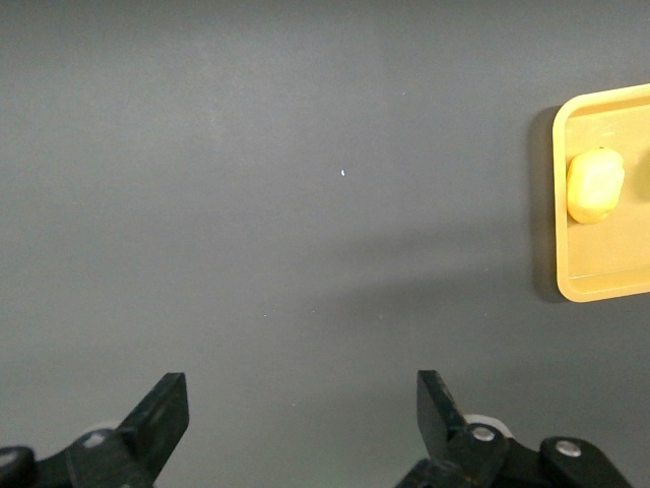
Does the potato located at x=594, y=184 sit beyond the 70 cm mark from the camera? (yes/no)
No
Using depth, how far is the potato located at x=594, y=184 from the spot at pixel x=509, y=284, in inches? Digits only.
6.3
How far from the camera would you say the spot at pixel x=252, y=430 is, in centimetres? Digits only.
58.0
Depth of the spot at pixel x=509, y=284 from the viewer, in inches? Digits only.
21.2
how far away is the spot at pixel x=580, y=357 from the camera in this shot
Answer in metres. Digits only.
0.565
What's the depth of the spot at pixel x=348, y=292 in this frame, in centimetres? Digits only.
53.7
